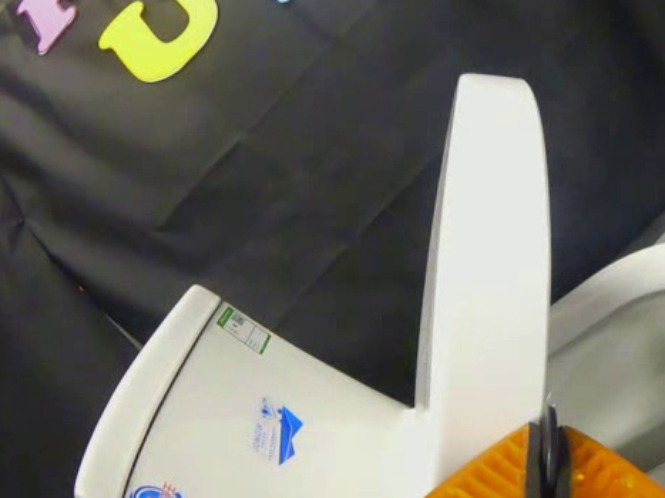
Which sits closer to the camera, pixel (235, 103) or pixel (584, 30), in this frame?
pixel (584, 30)
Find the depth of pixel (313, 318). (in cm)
about 109.5 cm
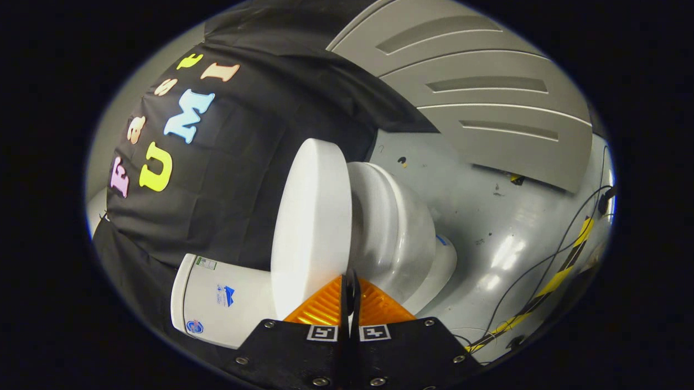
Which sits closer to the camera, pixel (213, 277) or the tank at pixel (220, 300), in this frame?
the tank at pixel (220, 300)
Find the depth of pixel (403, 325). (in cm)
about 6.1 cm
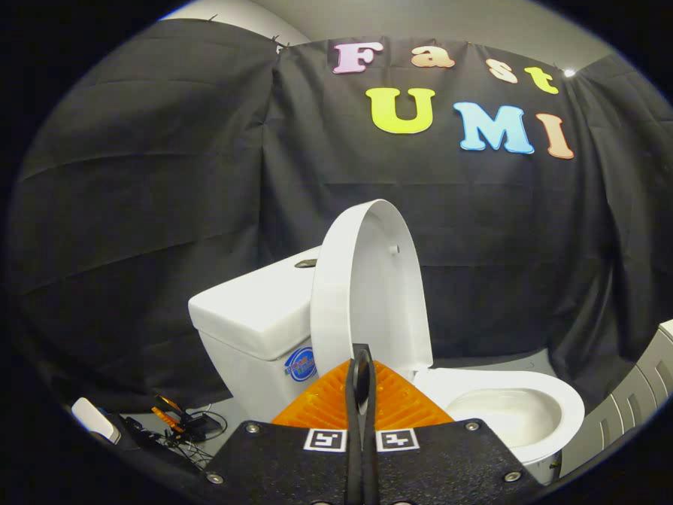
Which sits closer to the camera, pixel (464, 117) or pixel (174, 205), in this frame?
pixel (174, 205)
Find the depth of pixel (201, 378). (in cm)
about 71.6 cm
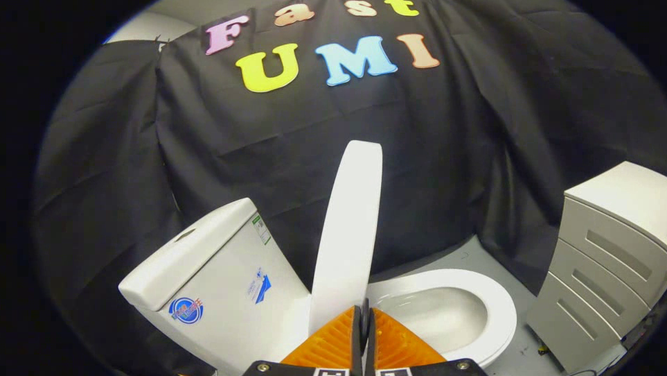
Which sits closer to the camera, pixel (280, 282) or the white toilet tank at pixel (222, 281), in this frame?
the white toilet tank at pixel (222, 281)
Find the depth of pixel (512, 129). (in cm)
about 71.8 cm
